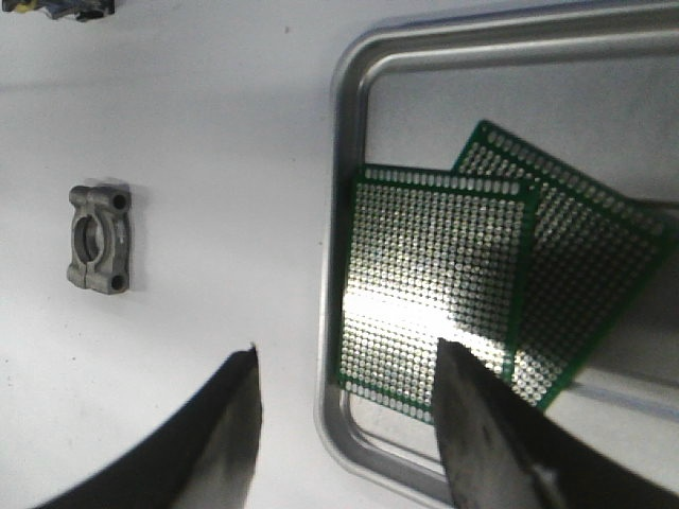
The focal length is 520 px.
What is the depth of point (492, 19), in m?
0.142
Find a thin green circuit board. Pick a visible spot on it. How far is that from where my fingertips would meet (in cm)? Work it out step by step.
Where the fingertips would meet: at (349, 385), depth ≈ 11.7 cm
Thin green circuit board: at (439, 246), depth ≈ 16.1 cm
Ahead = object depth - fingertip depth = 16.1 - 11.7 = 4.4 cm
Right of the fingertips ≈ 2.9 cm
Down from the fingertips ≈ -3.1 cm
Total distance = √(ahead² + right² + down²) = √(4.4² + 2.9² + (-3.1)²) = 6.1 cm
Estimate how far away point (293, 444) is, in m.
0.209
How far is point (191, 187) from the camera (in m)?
0.233
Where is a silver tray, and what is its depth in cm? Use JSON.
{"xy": [578, 79], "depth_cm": 13.6}
